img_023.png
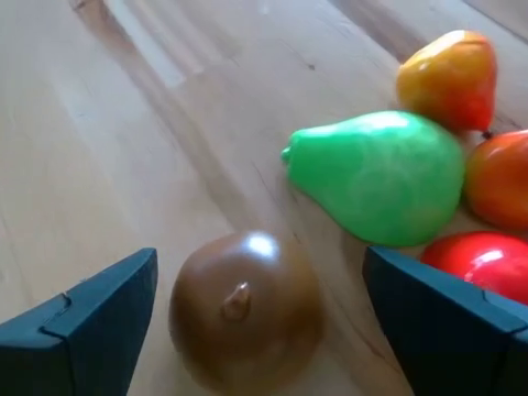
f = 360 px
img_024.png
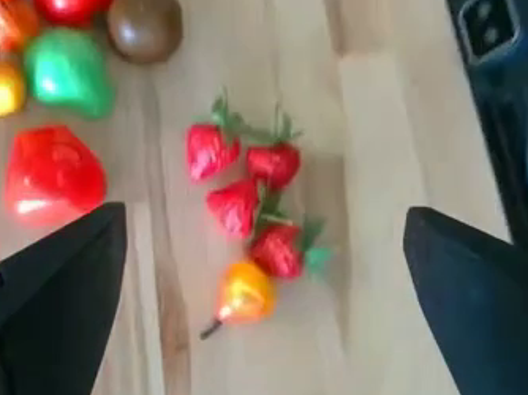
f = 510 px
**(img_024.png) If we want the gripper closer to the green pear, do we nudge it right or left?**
left

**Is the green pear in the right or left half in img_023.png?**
right

